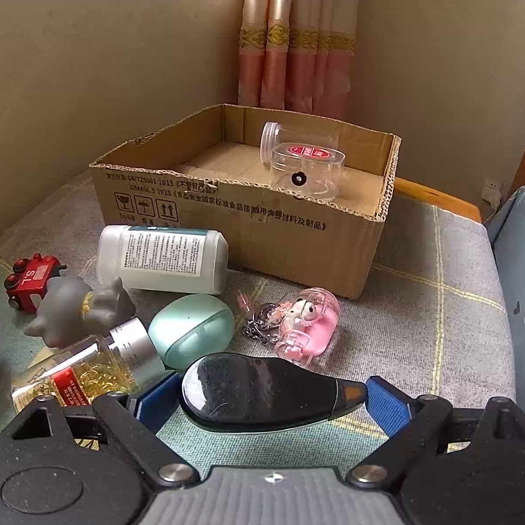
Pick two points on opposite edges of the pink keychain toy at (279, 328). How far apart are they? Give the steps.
Physical size ≈ 6.6 cm
Edges: (241, 331), (337, 325)
Size in pixels = √((337 - 241)² + (331 - 325)²) = 96 px
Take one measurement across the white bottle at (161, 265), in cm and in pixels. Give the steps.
Physical size ≈ 4.0 cm
Edges: (160, 290), (164, 227)
Size in pixels = √((164 - 160)² + (290 - 227)²) = 63 px
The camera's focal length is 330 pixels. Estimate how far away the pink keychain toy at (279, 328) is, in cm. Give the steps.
Depth = focal length · physical size / size in pixels = 330 · 6.6 / 96 = 22.7 cm
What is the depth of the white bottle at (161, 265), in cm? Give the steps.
Depth = focal length · physical size / size in pixels = 330 · 4.0 / 63 = 21.0 cm
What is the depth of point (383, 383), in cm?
12.7
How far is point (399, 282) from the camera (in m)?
0.273
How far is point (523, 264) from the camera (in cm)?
74.7
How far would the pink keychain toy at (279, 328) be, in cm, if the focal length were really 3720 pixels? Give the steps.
Depth = focal length · physical size / size in pixels = 3720 · 6.6 / 96 = 255.8 cm
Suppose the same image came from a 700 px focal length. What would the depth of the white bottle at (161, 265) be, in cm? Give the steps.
Depth = focal length · physical size / size in pixels = 700 · 4.0 / 63 = 44.4 cm
